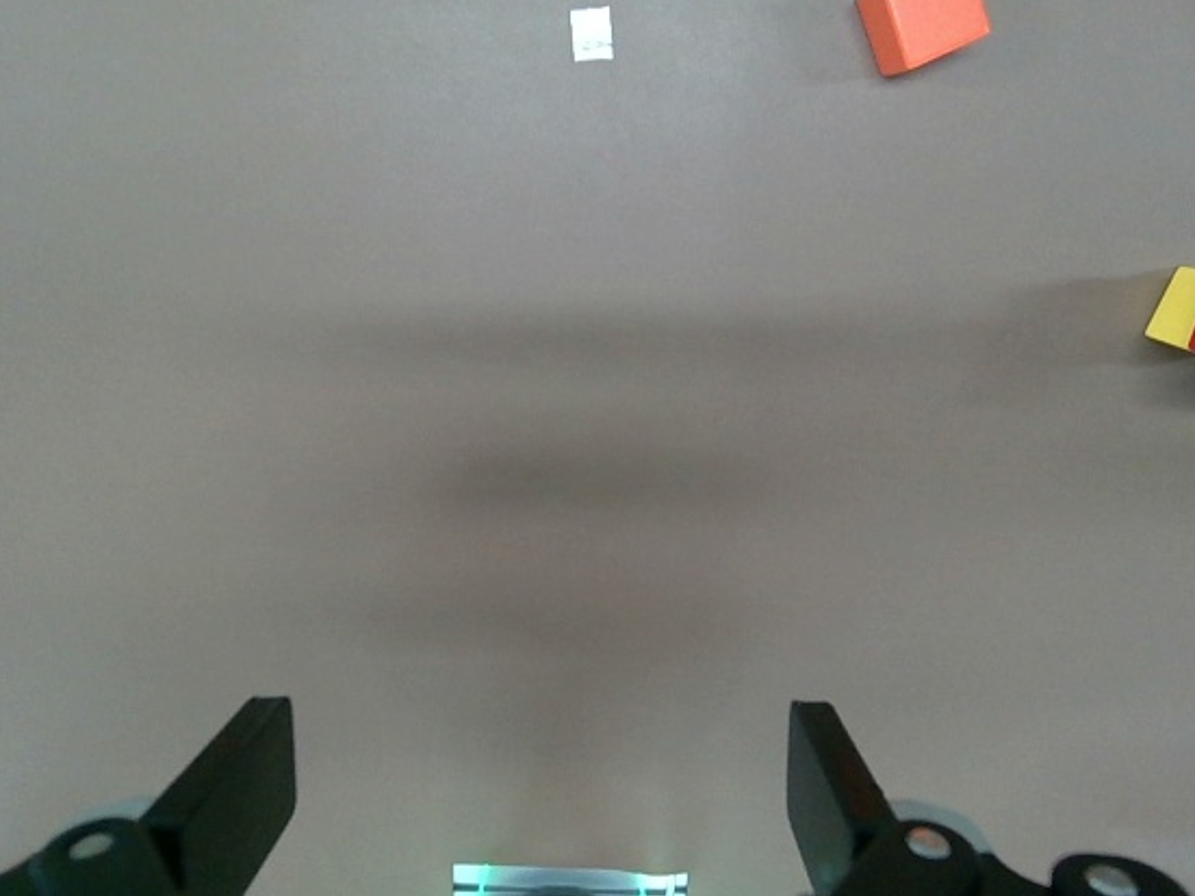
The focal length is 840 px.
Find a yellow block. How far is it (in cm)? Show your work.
Position in the image: (1180, 306)
Edge pixels: (1167, 341), (1192, 270)
Size in pixels = √((1192 − 1167)² + (341 − 270)²) = 75 px
True size ≈ 4.8 cm
Distance from the camera = focal length × true size ÷ size in pixels = 840 × 4.8 ÷ 75 = 53.8 cm
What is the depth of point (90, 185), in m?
0.54
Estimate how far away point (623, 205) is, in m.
0.54
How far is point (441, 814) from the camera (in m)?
0.68
